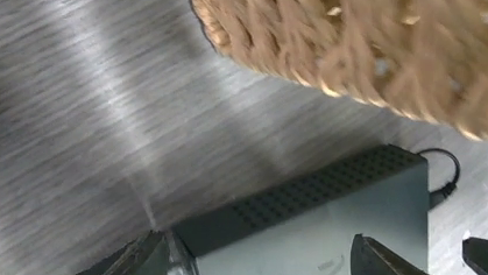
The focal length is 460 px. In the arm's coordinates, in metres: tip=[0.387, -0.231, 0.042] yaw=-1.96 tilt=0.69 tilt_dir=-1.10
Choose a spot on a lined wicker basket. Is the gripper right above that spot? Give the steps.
Lined wicker basket: at (482, 19)
Where the gripper would land: (248, 233)
Offset right in the picture ~ -0.004 m
Offset up in the picture ~ 0.071 m
Picture right, in the arm's axes = (cos(yaw), sin(yaw)) = (cos(-1.96), sin(-1.96)) = (-0.379, -0.925)
Picture up, in the arm's axes = (-sin(yaw), cos(yaw)) = (0.925, -0.379)
Move = offset right * picture right + offset up * picture up = -0.004 * (-0.379, -0.925) + 0.071 * (0.925, -0.379) = (0.067, -0.023) m
Goal = tip + move = (0.387, -0.231) + (0.067, -0.023) = (0.454, -0.254) m
Length of the move = sqrt(0.067**2 + (-0.023)**2) = 0.071 m
Lined up (within 0.02 m)? 0.071 >= 0.02, so no
